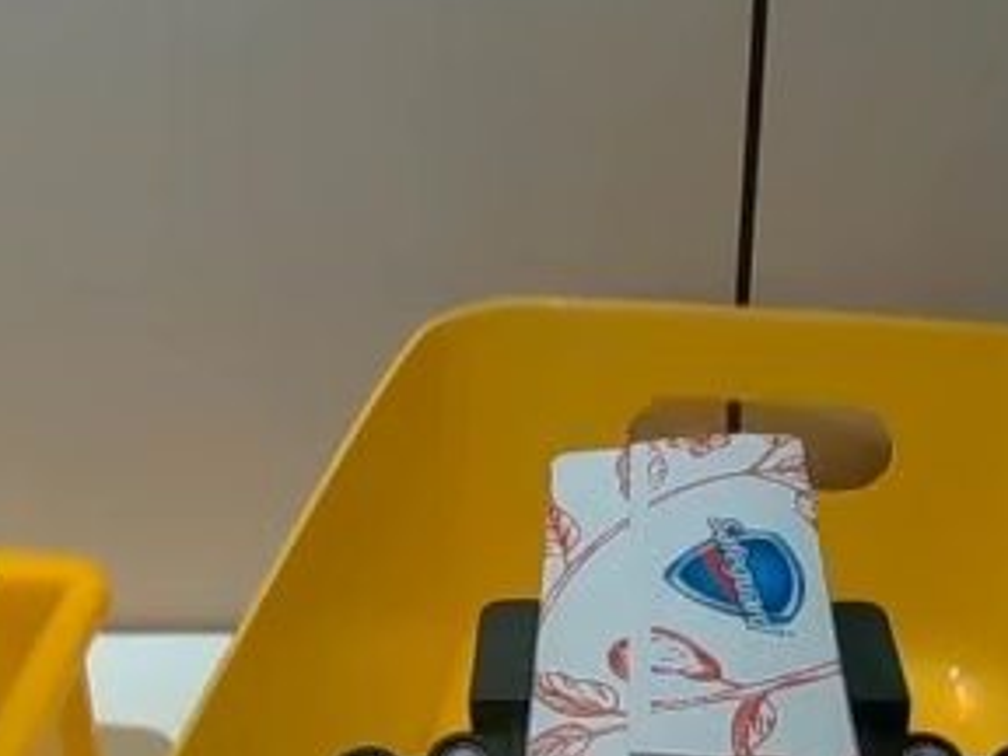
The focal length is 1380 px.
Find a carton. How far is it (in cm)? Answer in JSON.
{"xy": [684, 677], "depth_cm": 15.1}
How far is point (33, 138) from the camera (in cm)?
38.4
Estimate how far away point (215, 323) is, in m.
0.411
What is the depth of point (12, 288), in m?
0.405
